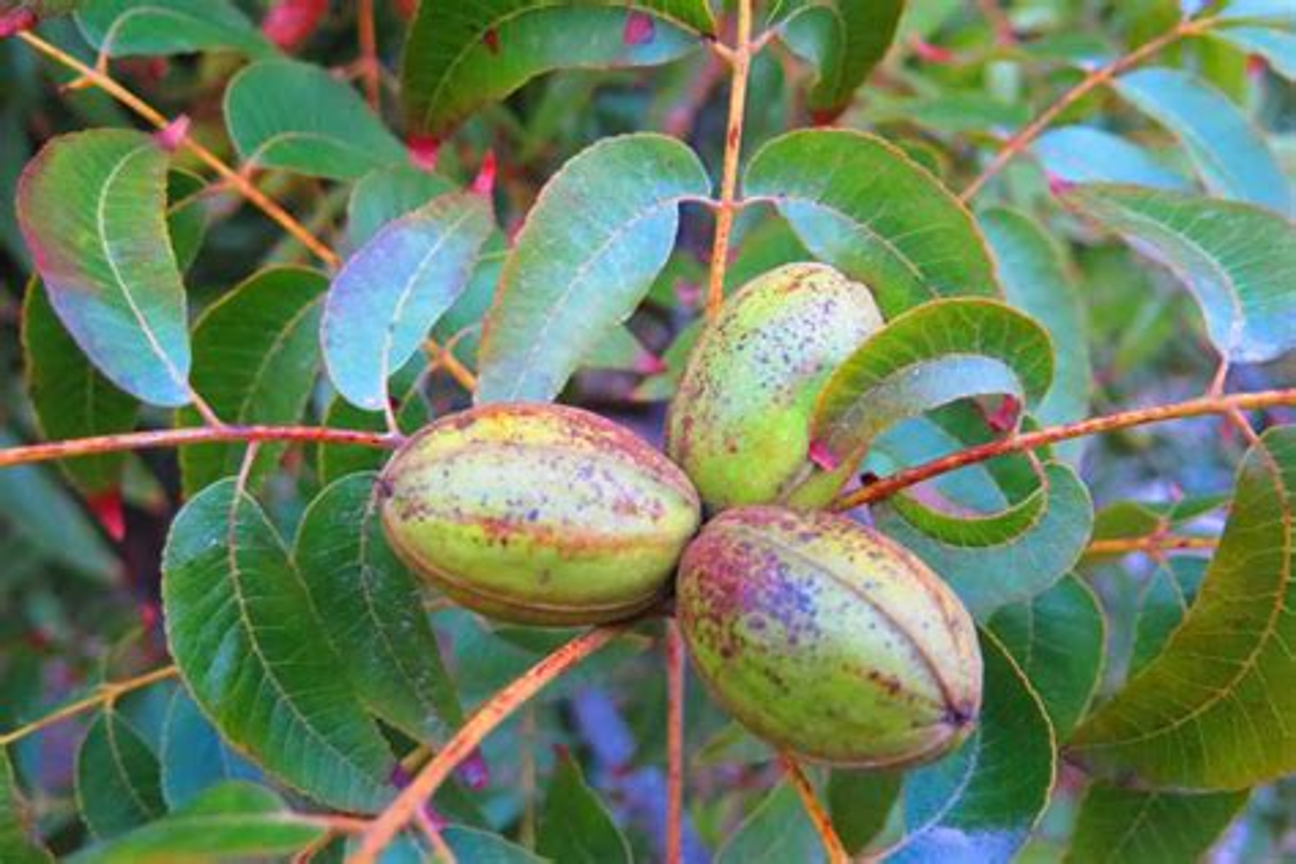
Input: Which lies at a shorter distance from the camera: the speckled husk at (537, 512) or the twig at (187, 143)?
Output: speckled husk
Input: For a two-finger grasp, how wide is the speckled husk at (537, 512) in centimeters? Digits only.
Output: 2.9
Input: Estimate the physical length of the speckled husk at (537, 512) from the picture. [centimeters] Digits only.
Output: 4.1
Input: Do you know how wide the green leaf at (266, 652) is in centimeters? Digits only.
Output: 2.1
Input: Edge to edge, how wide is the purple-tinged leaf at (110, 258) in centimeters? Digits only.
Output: 1.9
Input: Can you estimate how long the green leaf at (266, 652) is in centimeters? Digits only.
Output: 4.9
